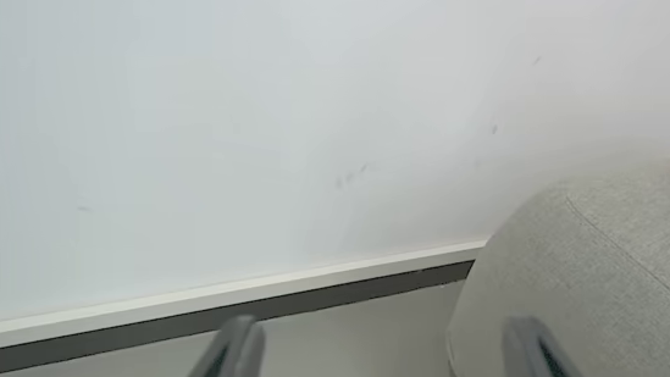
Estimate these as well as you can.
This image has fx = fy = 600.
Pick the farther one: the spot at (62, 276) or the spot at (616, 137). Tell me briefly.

The spot at (616, 137).

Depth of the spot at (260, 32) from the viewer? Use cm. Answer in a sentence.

The spot at (260, 32) sits about 57.8 cm away.

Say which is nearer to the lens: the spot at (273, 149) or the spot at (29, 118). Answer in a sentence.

That would be the spot at (29, 118).

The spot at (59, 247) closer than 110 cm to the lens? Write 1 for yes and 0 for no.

1

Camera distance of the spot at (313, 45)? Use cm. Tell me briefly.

Estimated at 60.8 cm.

